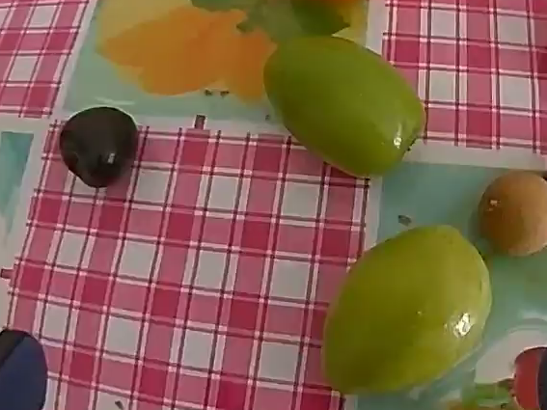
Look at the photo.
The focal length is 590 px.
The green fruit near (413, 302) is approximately 1.7in in width.
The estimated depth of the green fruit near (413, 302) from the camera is 5.6in.
